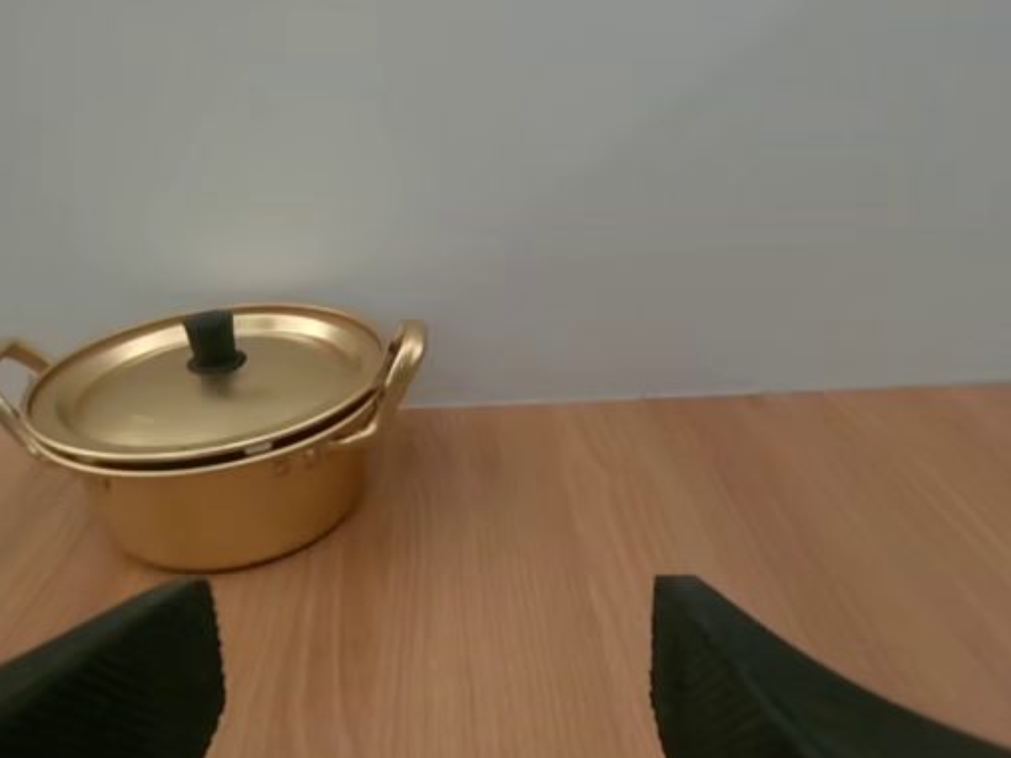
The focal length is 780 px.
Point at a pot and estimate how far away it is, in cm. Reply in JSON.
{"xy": [218, 429], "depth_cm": 32.4}
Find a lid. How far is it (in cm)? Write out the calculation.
Location: (222, 379)
Endpoints: (22, 412), (385, 355)
Span in pixels = √((385 - 22)² + (412 - 355)²) = 367 px
Real span ≈ 16.2 cm
Depth = focal length · real span / span in pixels = 780 · 16.2 / 367 = 34.4 cm
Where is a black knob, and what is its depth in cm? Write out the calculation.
Location: (210, 330)
Endpoints: (211, 310), (217, 373)
Span in pixels = √((217 - 211)² + (373 - 310)²) = 63 px
Real span ≈ 3.0 cm
Depth = focal length · real span / span in pixels = 780 · 3.0 / 63 = 37.1 cm
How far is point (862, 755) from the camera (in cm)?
6.5
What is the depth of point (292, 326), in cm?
42.8
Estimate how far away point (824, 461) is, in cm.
43.7
